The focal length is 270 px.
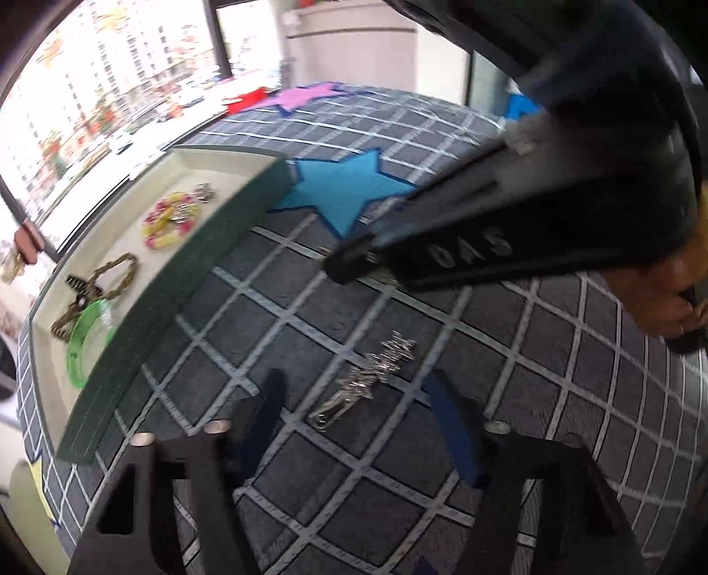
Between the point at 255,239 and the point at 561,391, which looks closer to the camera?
the point at 561,391

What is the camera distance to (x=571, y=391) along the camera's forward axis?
11.1 centimetres

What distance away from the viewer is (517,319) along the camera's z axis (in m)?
0.136

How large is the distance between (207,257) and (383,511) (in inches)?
7.03

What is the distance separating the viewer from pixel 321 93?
1.218ft

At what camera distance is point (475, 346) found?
13.1 centimetres

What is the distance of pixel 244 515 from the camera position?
93 mm

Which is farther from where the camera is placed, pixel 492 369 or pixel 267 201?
pixel 267 201

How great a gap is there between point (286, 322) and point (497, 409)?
0.120m

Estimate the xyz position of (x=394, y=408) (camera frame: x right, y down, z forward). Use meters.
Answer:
(0.017, 0.049, 0.119)

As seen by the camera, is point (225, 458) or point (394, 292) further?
point (394, 292)

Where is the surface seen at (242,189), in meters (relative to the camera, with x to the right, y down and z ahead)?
(-0.078, -0.076, 0.163)

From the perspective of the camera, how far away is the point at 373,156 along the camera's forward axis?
23.0 cm

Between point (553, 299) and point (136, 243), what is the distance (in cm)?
35.0

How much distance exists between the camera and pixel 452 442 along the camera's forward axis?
77 mm

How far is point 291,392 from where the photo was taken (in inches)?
4.99

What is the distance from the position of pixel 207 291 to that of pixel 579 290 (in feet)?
0.828

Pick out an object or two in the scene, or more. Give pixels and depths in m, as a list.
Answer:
- silver rhinestone hair clip [367,385]: 0.126 m
